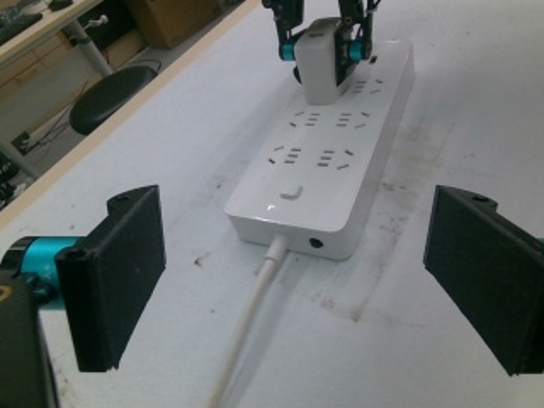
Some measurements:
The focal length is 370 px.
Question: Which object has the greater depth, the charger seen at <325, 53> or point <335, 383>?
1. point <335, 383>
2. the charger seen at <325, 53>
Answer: 2

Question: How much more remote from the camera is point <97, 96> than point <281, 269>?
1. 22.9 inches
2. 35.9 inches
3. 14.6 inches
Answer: 2

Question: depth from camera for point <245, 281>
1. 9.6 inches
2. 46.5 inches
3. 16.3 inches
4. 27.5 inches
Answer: 1

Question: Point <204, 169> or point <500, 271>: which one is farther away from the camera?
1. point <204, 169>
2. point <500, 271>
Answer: 1

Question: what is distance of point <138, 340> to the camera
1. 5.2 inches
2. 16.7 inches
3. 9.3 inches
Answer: 3

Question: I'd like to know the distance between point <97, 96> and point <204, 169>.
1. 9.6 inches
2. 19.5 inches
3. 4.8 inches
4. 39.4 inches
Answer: 4

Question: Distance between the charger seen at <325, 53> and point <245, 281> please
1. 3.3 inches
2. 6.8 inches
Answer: 2

